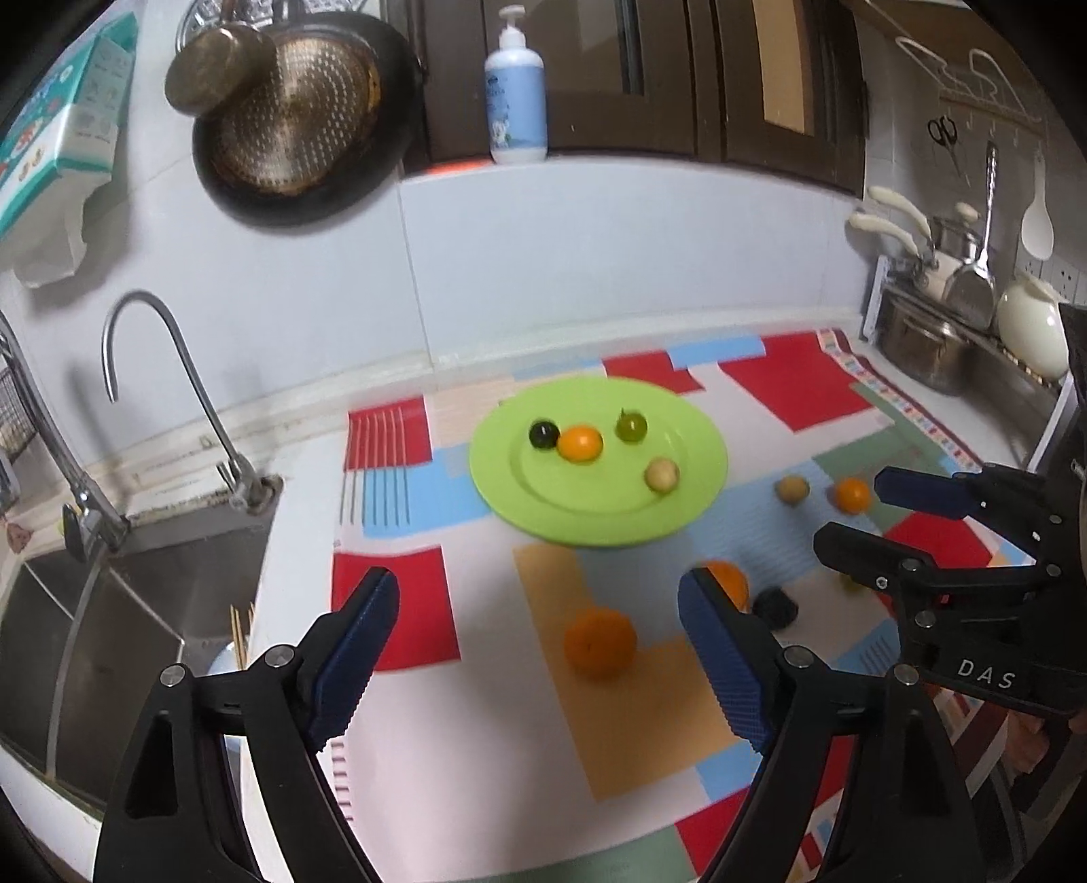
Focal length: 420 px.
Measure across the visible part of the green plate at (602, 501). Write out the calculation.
Real size ≈ 21.4 cm
Edges: (469, 461), (726, 461)
Size in pixels = 726 - 469 = 257 px
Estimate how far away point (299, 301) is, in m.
0.352
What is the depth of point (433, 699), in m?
0.208
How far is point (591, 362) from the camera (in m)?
0.465
